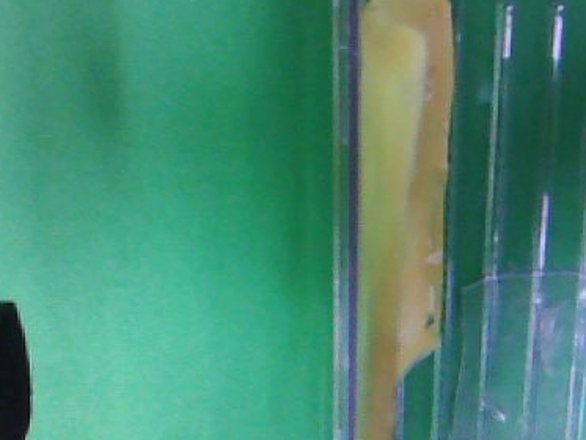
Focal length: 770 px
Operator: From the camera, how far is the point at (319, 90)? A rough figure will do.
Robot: 17 centimeters.
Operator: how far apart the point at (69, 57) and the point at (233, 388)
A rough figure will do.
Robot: 9 centimeters.
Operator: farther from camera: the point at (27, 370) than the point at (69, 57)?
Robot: No.
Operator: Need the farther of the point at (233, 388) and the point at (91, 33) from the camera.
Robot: The point at (233, 388).
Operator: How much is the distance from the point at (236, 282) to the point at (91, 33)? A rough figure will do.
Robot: 6 centimeters.
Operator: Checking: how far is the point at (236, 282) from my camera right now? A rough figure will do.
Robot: 18 centimeters.
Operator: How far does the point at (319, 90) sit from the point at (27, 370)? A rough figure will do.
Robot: 8 centimeters.
